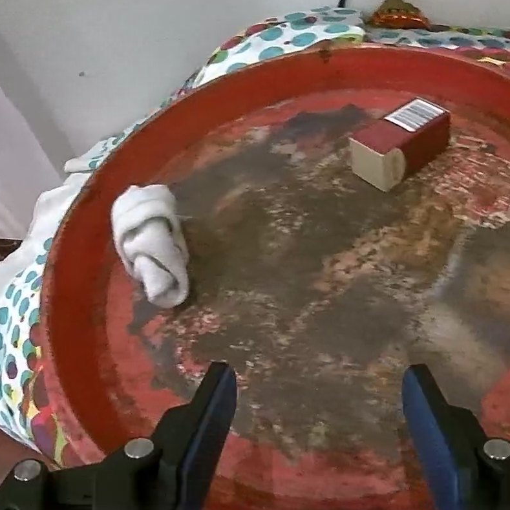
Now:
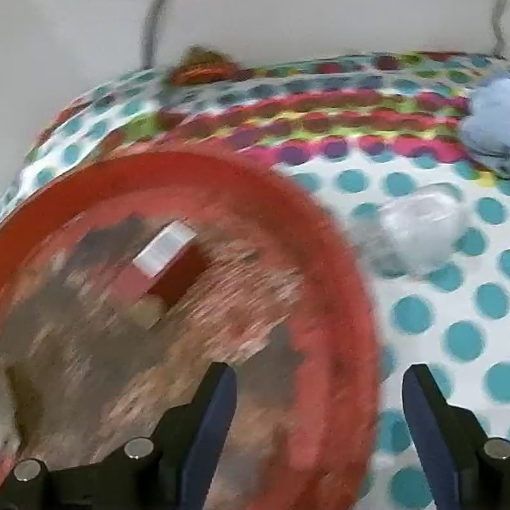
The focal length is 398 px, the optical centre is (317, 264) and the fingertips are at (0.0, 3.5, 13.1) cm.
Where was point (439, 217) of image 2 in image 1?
out of view
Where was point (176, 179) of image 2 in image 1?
[403, 81]
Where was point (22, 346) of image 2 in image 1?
[204, 205]
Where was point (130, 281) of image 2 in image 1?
[385, 132]
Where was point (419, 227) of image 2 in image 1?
out of view
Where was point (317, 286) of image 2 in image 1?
out of view
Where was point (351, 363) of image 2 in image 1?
out of view
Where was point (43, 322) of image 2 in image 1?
[237, 183]
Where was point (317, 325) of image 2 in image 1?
out of view
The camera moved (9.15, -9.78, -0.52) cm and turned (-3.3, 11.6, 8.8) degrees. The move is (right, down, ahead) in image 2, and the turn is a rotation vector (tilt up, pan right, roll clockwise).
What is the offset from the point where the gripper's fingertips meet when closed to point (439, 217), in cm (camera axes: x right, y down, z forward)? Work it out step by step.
Same point in image 1: out of view, so can't triangulate
Depth by eye ≈ 22.1 cm
Right of the camera ≈ 7.1 cm
Down from the camera ≈ -2.7 cm
Offset = (right, down, depth) - fingertips = (7.1, -2.7, 22.1) - (0.0, 3.5, 13.1) = (7.1, -6.2, 9.0) cm
Between the fingers? no
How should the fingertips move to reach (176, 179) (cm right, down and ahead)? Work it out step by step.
Same point in image 1: (403, 81)
Lens distortion: too large to triangulate
Depth by eye ≈ 28.5 cm
Right of the camera ≈ -10.8 cm
Down from the camera ≈ -6.5 cm
Offset = (right, down, depth) - fingertips = (-10.8, -6.5, 28.5) - (0.0, 3.5, 13.1) = (-10.8, -10.0, 15.4) cm
Between the fingers? no
